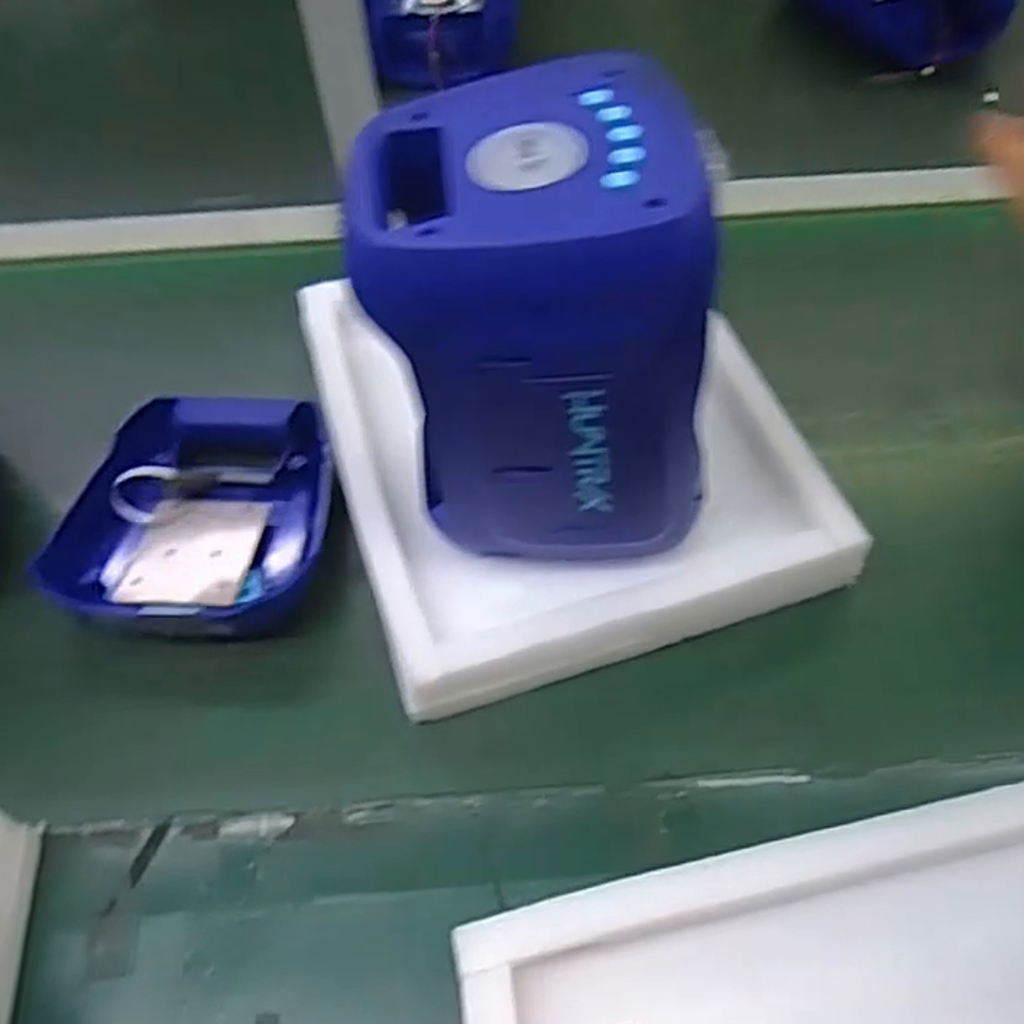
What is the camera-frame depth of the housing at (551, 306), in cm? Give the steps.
Edge pixels: (545, 60), (545, 561)
Actual size across the line of sight ~ 27.4 cm
Size in pixels = 561 - 60 = 501 px
Focal length ~ 920 px
Distance from the camera = focal length * actual size / size in pixels = 920 * 27.4 / 501 = 50.3 cm
